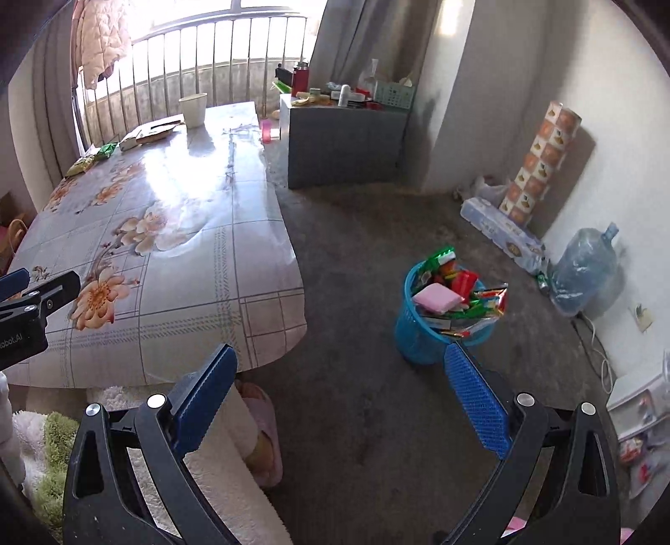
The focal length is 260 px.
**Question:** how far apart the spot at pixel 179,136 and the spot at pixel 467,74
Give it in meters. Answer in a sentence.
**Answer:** distance from the spot at pixel 179,136 to the spot at pixel 467,74 is roughly 1.183 m

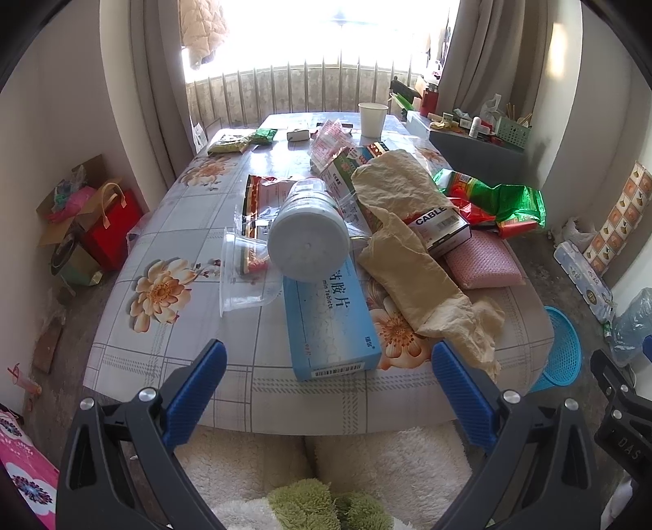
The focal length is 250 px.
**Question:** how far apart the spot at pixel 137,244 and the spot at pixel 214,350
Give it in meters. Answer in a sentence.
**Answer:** distance from the spot at pixel 137,244 to the spot at pixel 214,350 is roughly 0.350 m

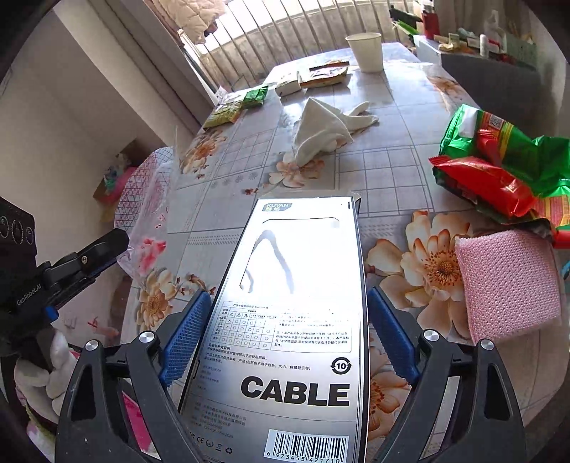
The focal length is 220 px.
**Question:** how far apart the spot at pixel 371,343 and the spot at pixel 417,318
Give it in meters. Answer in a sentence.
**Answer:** distance from the spot at pixel 371,343 to the spot at pixel 417,318 is roughly 0.041 m

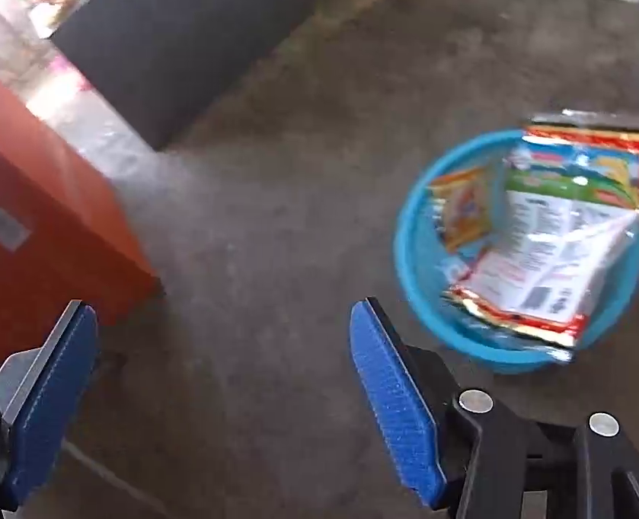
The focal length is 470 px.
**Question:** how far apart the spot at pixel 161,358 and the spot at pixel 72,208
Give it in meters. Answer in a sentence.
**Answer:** distance from the spot at pixel 161,358 to the spot at pixel 72,208 is roughly 0.301 m

